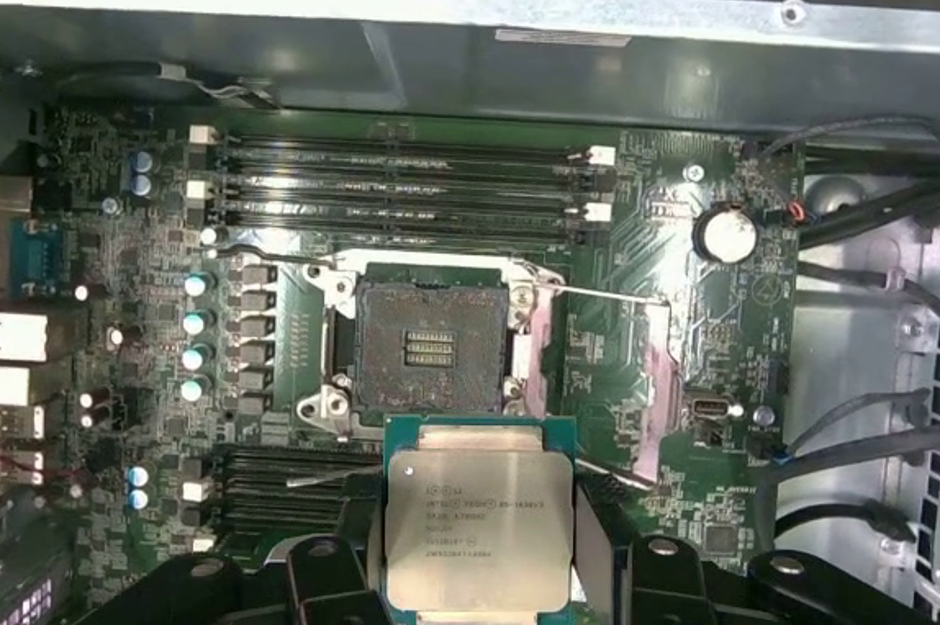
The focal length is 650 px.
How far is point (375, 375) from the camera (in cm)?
25.7
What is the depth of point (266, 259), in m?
0.257
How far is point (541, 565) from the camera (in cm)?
14.4
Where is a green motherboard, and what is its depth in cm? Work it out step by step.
Location: (654, 275)
Opposite edges: (74, 355), (786, 355)
Apparent span = 786 - 74 = 712 px
True span: about 28.8 cm
Depth = focal length * true span / apparent span = 650 * 28.8 / 712 = 26.3 cm
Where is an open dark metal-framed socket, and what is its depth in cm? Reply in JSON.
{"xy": [423, 342], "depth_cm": 25.6}
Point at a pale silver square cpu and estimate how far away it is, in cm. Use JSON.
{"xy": [479, 534], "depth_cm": 14.4}
